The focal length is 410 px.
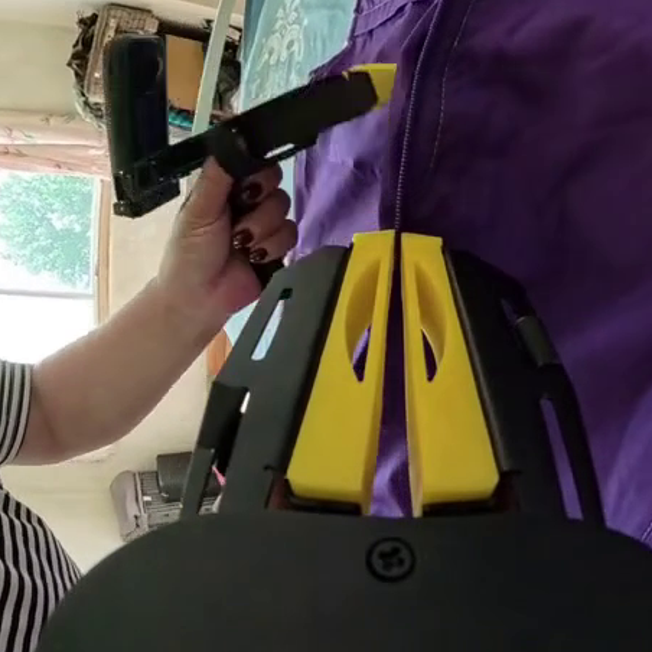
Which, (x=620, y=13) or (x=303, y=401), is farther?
(x=620, y=13)

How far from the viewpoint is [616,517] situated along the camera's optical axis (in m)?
0.152

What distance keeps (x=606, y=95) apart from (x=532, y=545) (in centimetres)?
19.4

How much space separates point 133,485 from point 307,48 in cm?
380.4

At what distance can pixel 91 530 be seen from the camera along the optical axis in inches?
135.84

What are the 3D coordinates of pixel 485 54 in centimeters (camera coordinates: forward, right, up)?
(17.7, 8.6, 14.9)

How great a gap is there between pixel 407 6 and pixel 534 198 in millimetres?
229

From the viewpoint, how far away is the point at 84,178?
2639mm

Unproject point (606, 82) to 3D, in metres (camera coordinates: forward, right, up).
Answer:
(0.136, 0.132, 0.111)

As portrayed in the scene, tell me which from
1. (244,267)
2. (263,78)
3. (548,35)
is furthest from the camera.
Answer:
(263,78)

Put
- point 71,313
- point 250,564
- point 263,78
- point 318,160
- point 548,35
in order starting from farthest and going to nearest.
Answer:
point 71,313, point 263,78, point 318,160, point 548,35, point 250,564

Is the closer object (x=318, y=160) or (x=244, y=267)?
(x=244, y=267)

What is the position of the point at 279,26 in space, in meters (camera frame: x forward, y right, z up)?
(0.626, -0.111, 0.552)

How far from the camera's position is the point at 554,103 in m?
0.161

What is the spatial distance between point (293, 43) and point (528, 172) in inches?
22.57

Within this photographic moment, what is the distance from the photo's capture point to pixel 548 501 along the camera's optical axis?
2.25 inches

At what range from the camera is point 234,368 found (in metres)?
0.085

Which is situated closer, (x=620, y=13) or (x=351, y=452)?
(x=351, y=452)

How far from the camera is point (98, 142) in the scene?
2405 millimetres

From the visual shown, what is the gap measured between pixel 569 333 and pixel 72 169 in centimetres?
313.6

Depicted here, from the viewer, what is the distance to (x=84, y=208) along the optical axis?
9.081ft

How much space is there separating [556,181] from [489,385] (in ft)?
0.497

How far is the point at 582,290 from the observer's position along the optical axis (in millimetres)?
168
